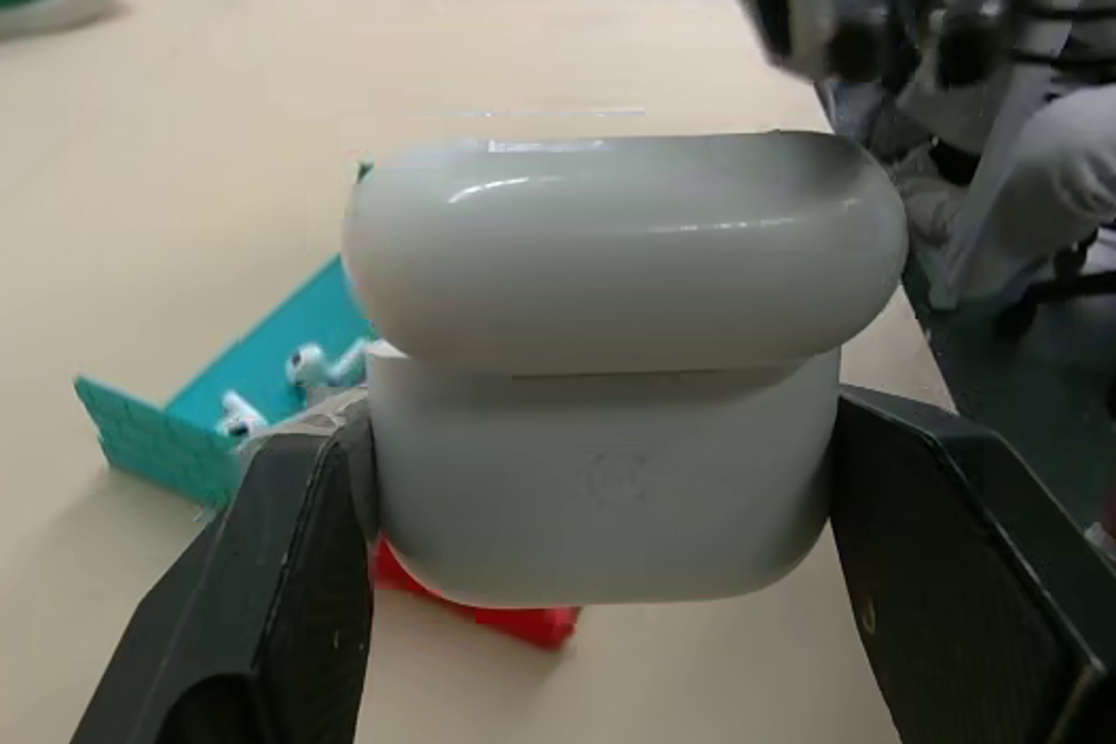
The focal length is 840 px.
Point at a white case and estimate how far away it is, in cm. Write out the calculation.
Position in the image: (616, 383)
Edge pixels: (369, 381), (840, 361)
Size in the image = sqrt((840 - 369)**2 + (381 - 361)**2) = 471 px
Real size ~ 4.9 cm
Distance from the camera = focal length * real size / size in the image = 840 * 4.9 / 471 = 8.7 cm
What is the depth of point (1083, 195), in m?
1.231
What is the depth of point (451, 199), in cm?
7.2
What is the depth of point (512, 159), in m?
0.075
